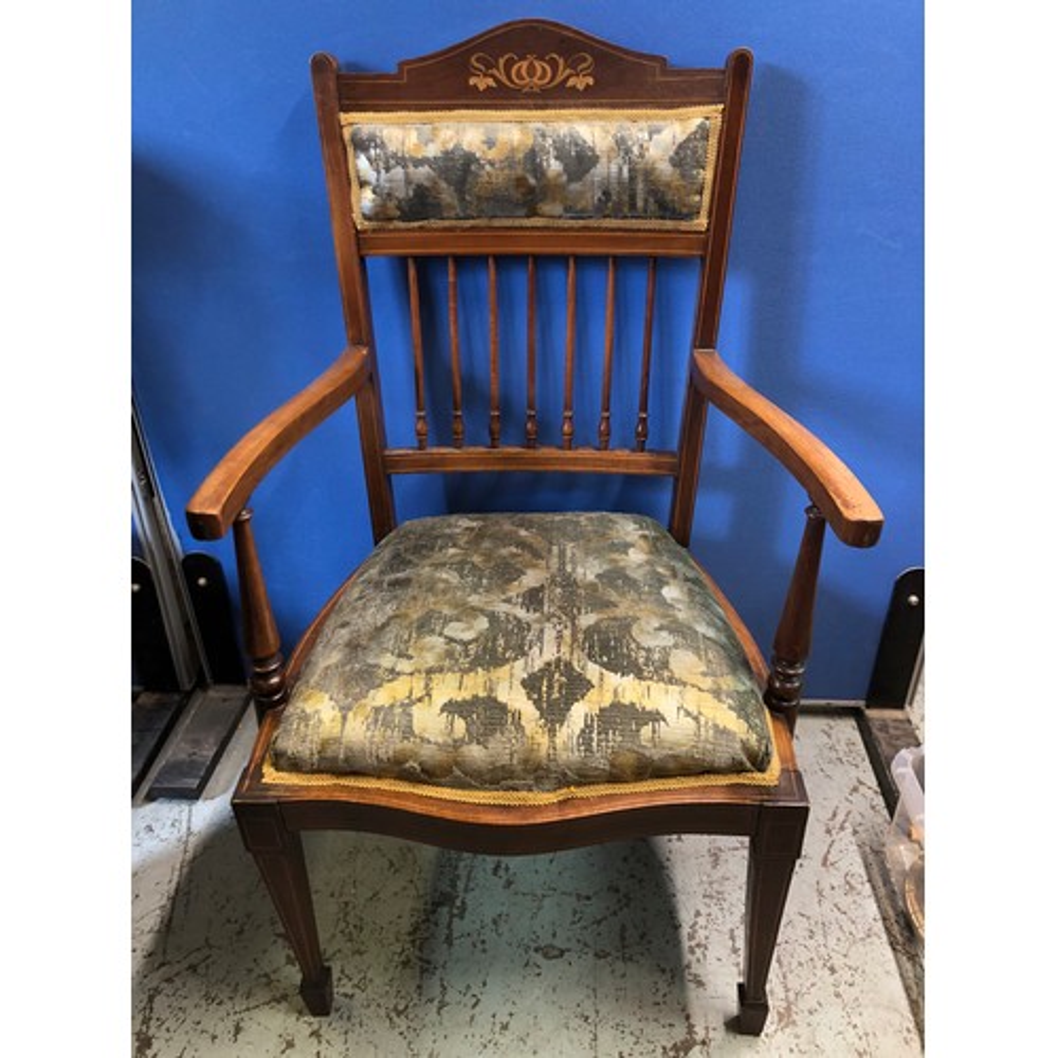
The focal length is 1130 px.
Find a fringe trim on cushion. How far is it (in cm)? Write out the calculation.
Pixel: (527, 794)
Endpoints: (265, 781), (777, 781)
Size in the image = 777 - 265 = 512 px
Actual size ~ 47.5 cm
Distance from the camera = focal length * actual size / size in the image = 1130 * 47.5 / 512 = 104.8 cm
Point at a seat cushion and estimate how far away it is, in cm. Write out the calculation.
Pixel: (525, 663)
Endpoints: (301, 671), (745, 659)
Size in the image = sqrt((745 - 301)**2 + (671 - 659)**2) = 444 px
Actual size ~ 41.7 cm
Distance from the camera = focal length * actual size / size in the image = 1130 * 41.7 / 444 = 106.1 cm
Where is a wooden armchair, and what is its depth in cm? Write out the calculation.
Pixel: (527, 606)
Endpoints: (527, 851), (536, 22)
Size in the image = sqrt((536 - 527)**2 + (851 - 22)**2) = 829 px
Actual size ~ 85.0 cm
Distance from the camera = focal length * actual size / size in the image = 1130 * 85.0 / 829 = 115.9 cm
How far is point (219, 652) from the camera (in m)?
1.66
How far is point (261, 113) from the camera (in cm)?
125.7
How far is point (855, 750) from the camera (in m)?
1.58
